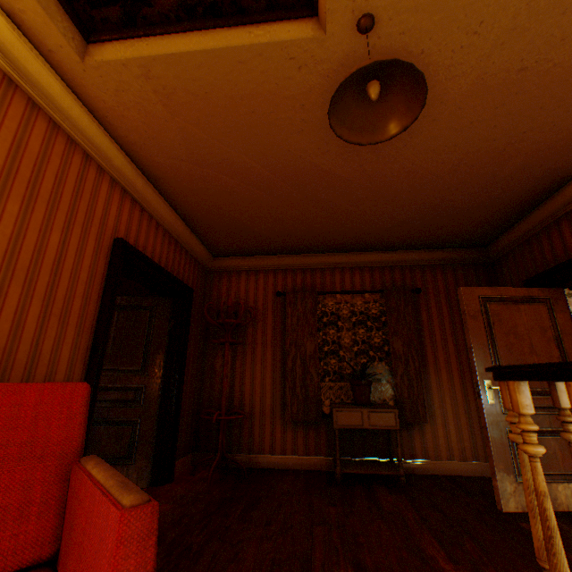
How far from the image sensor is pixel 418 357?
4.14 meters

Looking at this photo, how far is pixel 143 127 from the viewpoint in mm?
2410

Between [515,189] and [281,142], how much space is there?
8.69ft

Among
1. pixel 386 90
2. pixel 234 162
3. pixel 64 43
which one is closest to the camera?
pixel 386 90

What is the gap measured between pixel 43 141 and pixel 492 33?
3.01 meters

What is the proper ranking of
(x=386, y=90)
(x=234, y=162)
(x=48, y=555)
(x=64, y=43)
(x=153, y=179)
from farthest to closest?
(x=153, y=179), (x=234, y=162), (x=64, y=43), (x=386, y=90), (x=48, y=555)

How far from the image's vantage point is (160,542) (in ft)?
7.13

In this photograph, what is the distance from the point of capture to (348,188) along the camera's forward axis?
10.4 ft

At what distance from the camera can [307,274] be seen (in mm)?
4828

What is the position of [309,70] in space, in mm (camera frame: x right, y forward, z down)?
(162, 1954, -1475)

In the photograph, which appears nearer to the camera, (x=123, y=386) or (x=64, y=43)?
(x=64, y=43)

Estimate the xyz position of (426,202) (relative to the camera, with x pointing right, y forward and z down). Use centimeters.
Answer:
(168, 341, -100)

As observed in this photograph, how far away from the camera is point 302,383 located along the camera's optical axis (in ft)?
13.8

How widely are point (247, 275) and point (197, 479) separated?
9.70ft

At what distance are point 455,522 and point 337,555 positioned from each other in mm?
1231

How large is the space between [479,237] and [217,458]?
4.77 m

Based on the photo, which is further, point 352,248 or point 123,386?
point 352,248

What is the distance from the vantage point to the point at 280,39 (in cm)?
179

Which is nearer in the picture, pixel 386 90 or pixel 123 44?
pixel 386 90

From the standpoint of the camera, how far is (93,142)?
7.80 ft

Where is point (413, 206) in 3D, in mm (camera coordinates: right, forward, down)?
(1553, 3486, -975)

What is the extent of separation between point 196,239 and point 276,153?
2.08 m

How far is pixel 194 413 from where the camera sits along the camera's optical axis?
4297mm
